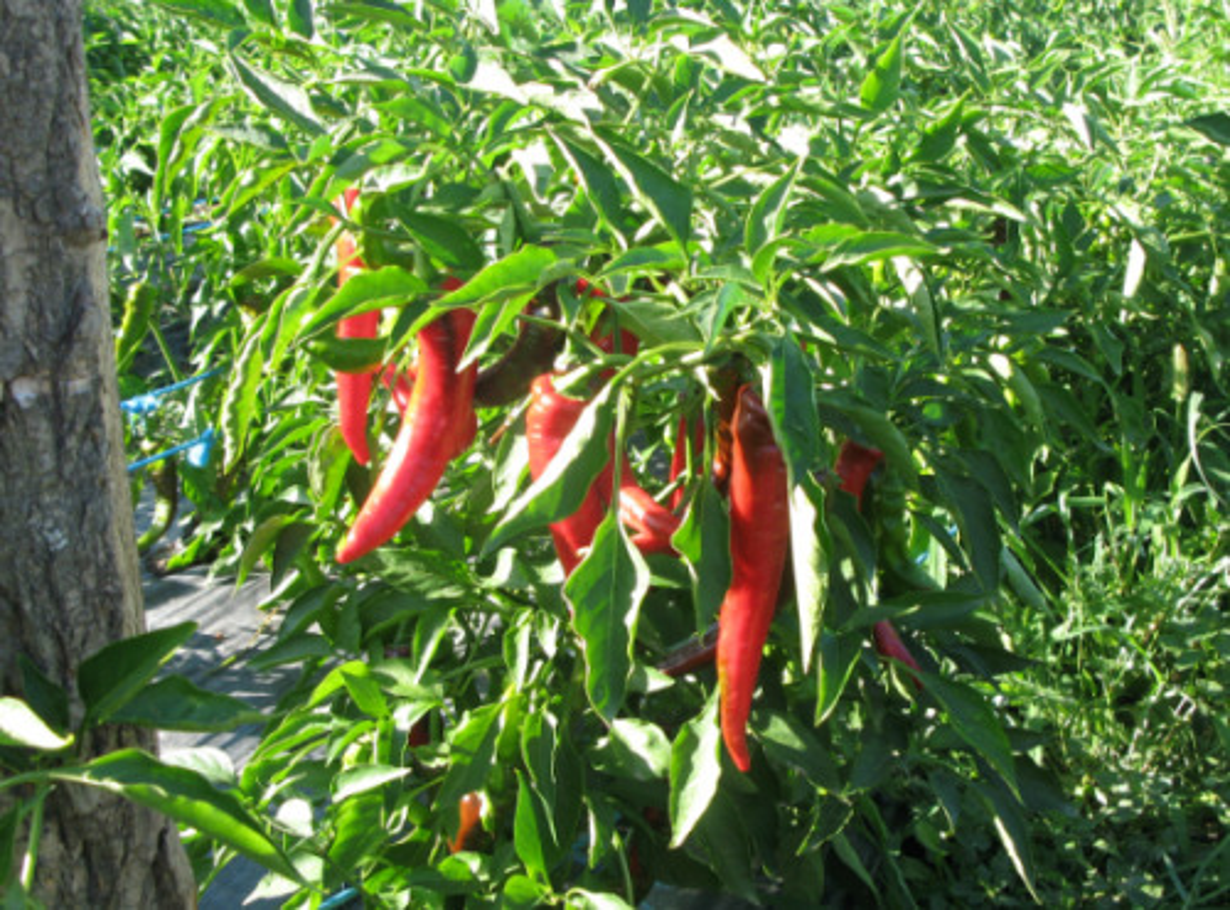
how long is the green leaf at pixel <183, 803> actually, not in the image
It's 90 mm long.
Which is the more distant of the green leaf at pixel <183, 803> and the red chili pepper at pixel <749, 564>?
It would be the red chili pepper.
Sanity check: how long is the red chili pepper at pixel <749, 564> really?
It comes to about 150 mm.
